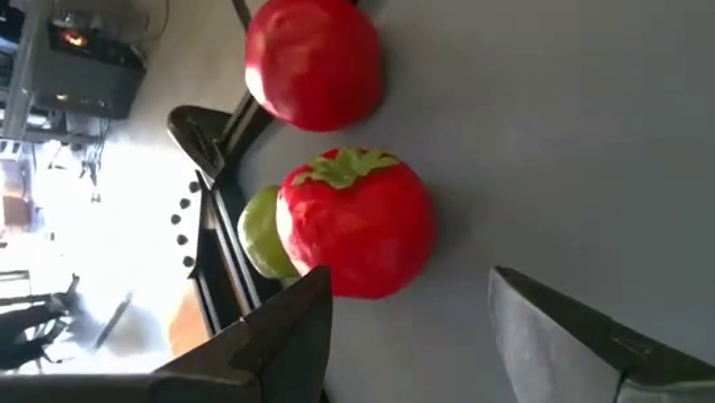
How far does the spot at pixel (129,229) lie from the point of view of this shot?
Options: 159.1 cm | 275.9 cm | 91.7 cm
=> 275.9 cm
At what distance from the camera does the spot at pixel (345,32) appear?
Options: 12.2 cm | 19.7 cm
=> 19.7 cm
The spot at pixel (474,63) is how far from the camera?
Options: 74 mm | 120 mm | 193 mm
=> 193 mm
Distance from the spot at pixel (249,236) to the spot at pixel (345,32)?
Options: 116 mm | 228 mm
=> 116 mm
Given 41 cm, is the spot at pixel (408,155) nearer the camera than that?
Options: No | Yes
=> Yes
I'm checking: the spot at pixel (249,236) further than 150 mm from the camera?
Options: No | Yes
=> Yes
